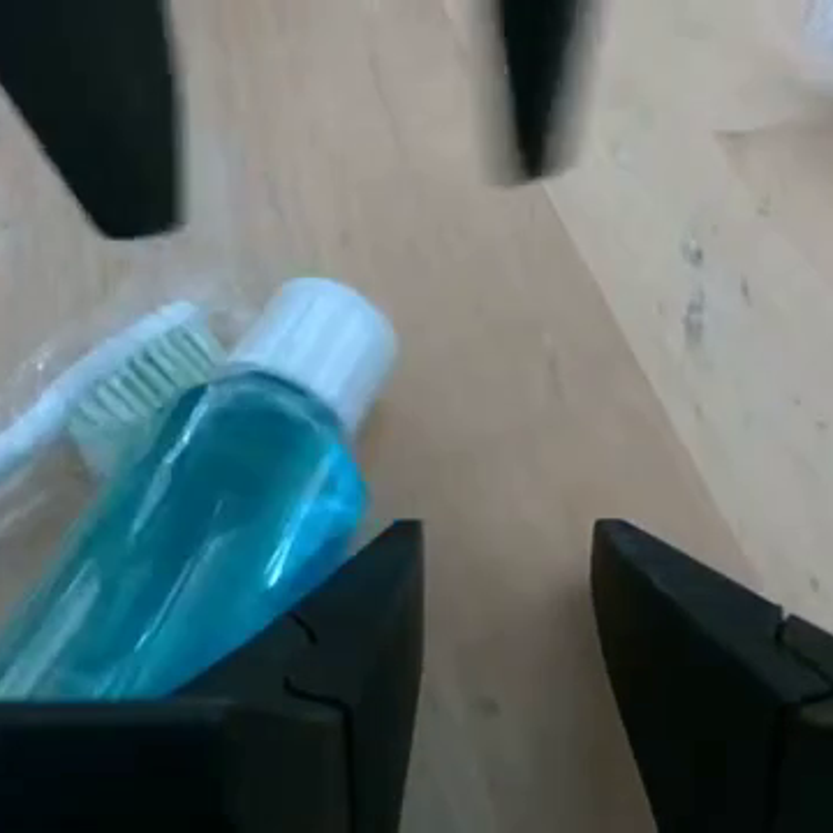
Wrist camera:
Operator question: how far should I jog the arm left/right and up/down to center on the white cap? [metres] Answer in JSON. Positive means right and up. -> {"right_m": -0.027, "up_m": 0.028}
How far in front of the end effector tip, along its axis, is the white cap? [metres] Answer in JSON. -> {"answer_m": 0.010}
